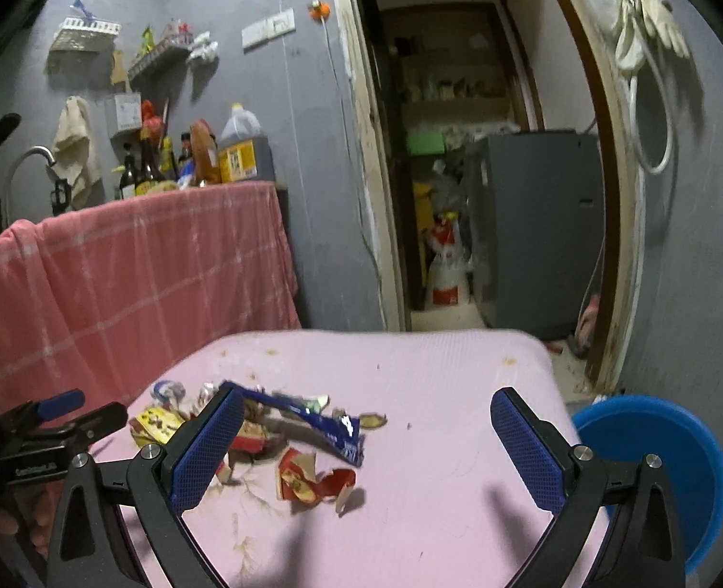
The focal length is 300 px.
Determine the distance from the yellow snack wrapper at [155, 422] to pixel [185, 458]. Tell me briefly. About 19.7 cm.
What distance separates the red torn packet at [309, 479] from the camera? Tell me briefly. 14.4 cm or so.
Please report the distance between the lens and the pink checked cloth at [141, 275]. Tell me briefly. Close to 31.7 cm.
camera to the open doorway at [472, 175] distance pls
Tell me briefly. Roughly 118.9 cm from the viewpoint.
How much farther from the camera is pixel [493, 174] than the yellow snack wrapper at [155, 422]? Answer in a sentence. Pixel [493, 174] is farther by 70.3 cm.
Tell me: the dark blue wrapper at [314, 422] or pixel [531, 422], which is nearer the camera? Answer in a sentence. Pixel [531, 422] is the nearer one.
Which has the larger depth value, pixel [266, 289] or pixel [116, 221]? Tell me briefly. Looks like pixel [266, 289].
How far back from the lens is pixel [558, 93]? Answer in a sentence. Its depth is about 97.1 cm.
